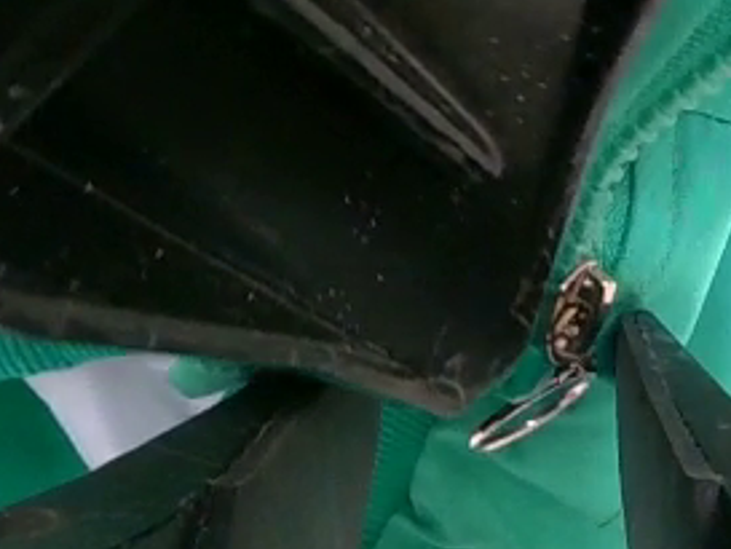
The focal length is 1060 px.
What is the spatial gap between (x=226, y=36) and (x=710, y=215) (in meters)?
0.092

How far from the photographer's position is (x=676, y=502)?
86mm

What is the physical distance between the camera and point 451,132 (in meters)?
0.087

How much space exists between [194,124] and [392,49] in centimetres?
1.6

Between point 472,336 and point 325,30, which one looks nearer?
point 325,30

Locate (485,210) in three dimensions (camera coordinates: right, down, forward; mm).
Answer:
(11, -6, 97)

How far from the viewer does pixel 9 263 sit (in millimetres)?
63

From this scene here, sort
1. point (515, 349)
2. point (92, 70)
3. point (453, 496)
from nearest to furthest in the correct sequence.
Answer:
point (92, 70) → point (515, 349) → point (453, 496)

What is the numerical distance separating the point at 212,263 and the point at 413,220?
0.067ft

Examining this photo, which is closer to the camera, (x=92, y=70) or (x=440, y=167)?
(x=92, y=70)

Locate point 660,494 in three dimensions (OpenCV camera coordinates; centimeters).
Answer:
(2.7, 2.0, 9.6)

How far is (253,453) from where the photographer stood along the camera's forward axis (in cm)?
9.5

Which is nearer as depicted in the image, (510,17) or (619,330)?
(510,17)

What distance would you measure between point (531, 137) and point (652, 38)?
0.016m

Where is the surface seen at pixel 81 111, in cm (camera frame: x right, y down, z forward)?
(-1.7, -1.0, 6.7)

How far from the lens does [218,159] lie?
0.076m

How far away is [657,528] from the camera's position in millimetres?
99

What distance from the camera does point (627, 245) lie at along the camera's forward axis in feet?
0.444

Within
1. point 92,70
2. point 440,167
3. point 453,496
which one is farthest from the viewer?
point 453,496

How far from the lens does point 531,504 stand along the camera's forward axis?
0.200 m

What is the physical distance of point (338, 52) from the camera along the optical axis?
2.96 inches

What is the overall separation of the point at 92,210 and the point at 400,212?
0.030 m
